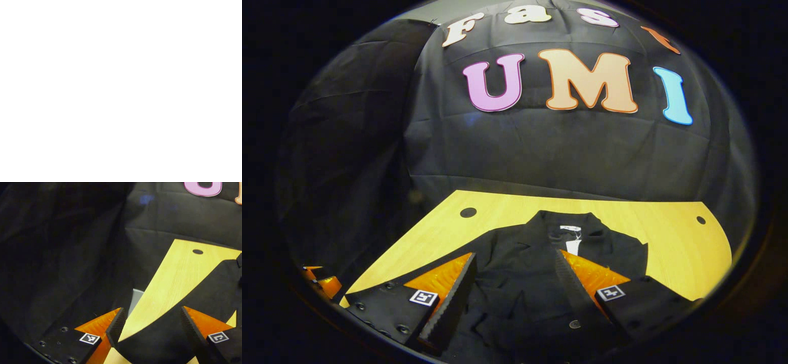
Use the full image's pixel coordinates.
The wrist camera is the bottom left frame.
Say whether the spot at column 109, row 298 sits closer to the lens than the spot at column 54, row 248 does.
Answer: No.
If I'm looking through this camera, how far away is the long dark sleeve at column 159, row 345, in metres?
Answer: Around 0.164 m.
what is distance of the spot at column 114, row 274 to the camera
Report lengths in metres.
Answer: Around 0.765 m.
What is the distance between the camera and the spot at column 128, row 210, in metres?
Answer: Around 0.742 m.
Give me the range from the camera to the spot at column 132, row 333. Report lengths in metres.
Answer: Around 0.197 m.
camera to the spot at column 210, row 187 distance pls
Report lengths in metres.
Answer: Around 0.340 m.
